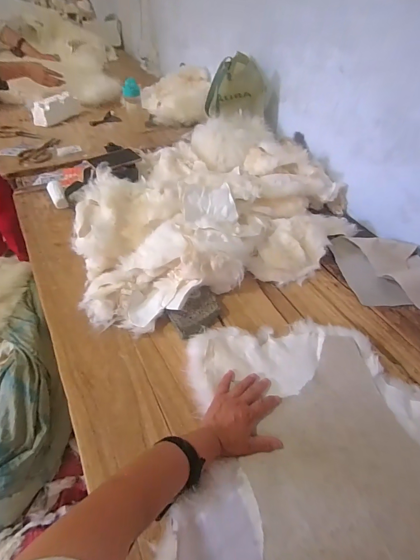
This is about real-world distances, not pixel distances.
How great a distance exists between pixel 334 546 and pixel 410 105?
99.9 cm

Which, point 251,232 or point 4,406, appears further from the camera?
point 4,406

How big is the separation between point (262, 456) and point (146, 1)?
2.646m

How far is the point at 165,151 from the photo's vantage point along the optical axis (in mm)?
1062

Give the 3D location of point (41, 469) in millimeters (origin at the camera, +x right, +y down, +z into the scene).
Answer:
(-575, 654, 1063)

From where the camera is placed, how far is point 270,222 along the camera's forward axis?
884 millimetres

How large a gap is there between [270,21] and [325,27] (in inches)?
12.74

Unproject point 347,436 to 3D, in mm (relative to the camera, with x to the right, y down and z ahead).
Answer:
(235, 267, 500)

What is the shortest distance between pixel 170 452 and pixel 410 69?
1.031 meters

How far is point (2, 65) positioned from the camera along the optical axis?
4.715ft

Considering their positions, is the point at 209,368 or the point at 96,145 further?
the point at 96,145

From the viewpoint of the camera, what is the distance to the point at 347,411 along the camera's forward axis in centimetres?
53.0

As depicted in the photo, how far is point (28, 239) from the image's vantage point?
0.896 metres

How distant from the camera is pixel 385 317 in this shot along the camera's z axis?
727 mm

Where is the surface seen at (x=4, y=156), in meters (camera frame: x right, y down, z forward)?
(-0.803, -0.485, 1.257)

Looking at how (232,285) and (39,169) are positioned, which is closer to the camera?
(232,285)

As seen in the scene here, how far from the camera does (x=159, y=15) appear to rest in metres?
1.988

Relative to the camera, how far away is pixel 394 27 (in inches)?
29.97

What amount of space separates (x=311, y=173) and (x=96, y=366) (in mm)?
858

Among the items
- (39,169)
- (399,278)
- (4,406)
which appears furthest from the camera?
(39,169)

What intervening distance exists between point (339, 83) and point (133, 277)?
2.810ft

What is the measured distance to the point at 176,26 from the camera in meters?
1.823

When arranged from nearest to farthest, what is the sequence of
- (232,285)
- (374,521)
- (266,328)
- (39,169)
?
(374,521)
(266,328)
(232,285)
(39,169)
